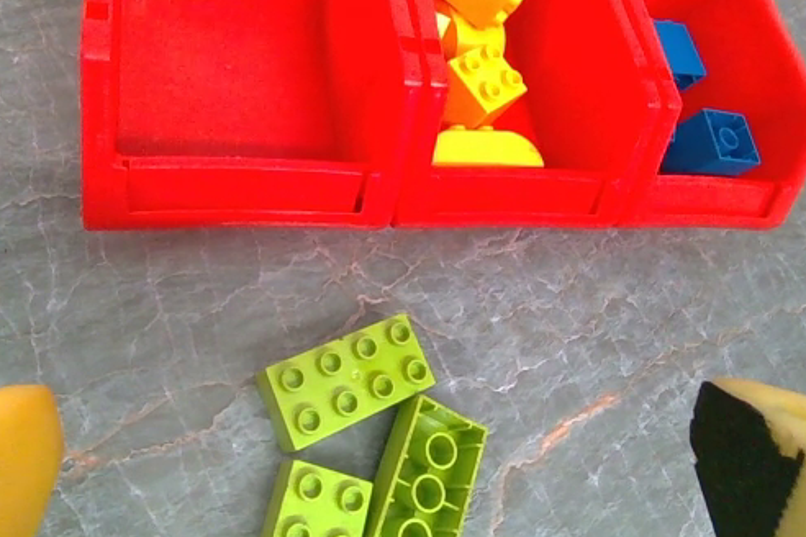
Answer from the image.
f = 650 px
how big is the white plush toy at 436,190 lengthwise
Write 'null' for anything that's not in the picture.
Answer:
null
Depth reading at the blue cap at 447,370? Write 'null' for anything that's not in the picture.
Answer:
null
